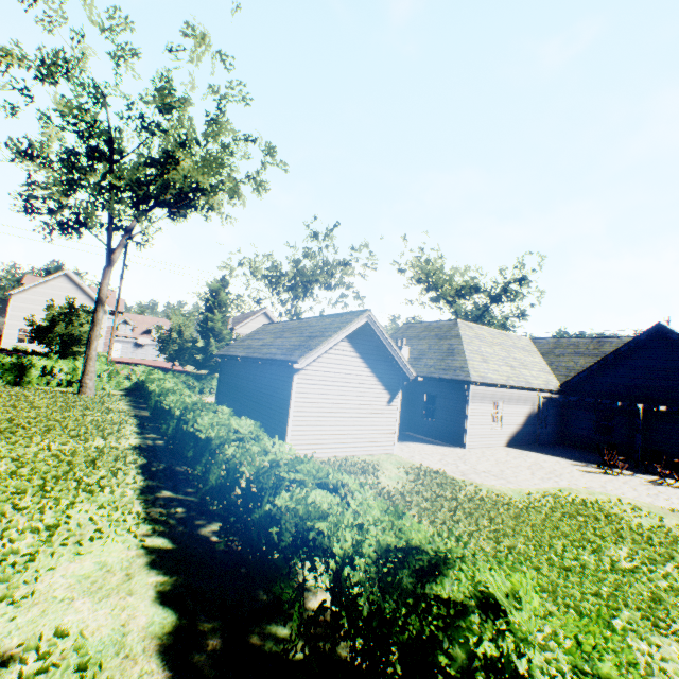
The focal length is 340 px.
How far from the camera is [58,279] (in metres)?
45.1

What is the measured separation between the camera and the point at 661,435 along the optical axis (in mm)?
18578

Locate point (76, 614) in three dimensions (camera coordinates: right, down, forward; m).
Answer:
(-3.05, 3.20, 3.95)

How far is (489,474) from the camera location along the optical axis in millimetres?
12781

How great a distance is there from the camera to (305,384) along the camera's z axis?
484 inches

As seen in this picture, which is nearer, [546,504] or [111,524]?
[111,524]

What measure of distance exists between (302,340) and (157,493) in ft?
24.6

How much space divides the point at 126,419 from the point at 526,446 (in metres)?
21.2

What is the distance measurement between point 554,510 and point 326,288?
26.4m

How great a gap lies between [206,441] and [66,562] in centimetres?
313

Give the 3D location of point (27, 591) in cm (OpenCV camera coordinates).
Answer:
(-381, 307, 414)

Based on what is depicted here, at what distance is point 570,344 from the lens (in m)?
26.8

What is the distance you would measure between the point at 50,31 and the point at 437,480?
27.3 m

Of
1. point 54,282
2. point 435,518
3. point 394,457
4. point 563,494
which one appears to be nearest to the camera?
point 435,518

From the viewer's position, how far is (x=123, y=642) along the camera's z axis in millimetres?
3709

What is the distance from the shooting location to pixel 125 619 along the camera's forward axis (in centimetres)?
402

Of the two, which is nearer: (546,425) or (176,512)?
(176,512)

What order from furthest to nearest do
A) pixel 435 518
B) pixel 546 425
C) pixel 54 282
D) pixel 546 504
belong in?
1. pixel 54 282
2. pixel 546 425
3. pixel 546 504
4. pixel 435 518

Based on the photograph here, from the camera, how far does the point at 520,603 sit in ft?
9.05

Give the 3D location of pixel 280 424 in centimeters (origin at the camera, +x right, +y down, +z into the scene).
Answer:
(-216, 313, 1244)

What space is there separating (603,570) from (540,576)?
1.58 m

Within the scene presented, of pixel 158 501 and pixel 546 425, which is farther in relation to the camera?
pixel 546 425

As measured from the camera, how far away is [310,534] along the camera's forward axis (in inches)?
142
